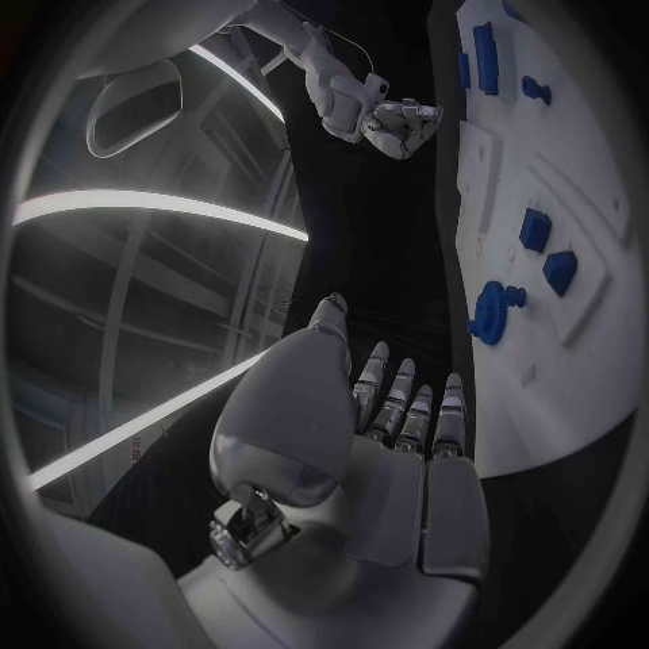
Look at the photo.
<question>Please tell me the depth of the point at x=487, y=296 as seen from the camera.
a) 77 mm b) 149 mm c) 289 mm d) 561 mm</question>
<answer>b</answer>
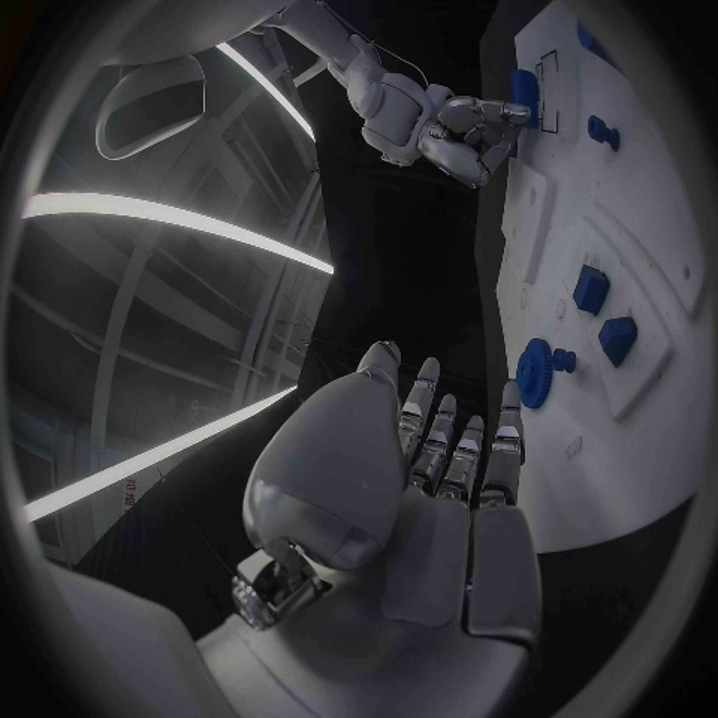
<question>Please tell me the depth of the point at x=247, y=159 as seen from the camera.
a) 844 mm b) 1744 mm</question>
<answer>b</answer>
